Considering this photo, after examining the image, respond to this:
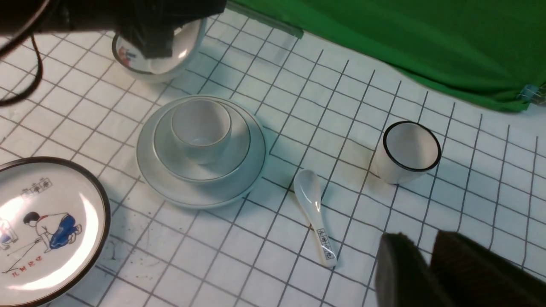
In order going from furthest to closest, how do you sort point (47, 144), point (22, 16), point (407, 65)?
point (407, 65), point (47, 144), point (22, 16)

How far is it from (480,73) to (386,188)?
25.9 centimetres

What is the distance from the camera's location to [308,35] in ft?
2.27

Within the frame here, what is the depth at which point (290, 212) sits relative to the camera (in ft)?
1.74

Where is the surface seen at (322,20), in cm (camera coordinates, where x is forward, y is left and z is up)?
(67.0, -7.1, 24.2)

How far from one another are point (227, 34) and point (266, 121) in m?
0.19

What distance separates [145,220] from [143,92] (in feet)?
0.68

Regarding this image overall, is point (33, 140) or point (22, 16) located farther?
point (33, 140)

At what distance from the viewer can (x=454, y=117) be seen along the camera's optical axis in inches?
25.23

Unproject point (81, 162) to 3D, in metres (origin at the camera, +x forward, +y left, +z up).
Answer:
(0.531, 0.272, -0.003)

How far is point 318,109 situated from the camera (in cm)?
61.8

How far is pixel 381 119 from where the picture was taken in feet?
2.04

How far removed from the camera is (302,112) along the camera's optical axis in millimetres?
611

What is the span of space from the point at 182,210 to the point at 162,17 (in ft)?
0.90

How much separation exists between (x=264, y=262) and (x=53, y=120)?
1.188ft

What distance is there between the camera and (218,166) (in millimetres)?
507

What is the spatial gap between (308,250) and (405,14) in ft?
1.28

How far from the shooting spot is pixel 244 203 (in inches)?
20.84

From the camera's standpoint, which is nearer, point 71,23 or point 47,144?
point 71,23

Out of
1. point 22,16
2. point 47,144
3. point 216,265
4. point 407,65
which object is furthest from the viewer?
point 407,65

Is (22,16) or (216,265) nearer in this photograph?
(22,16)

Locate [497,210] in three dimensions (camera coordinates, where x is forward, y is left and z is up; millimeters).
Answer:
(567, -315, -73)

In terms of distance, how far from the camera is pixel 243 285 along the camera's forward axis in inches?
18.86
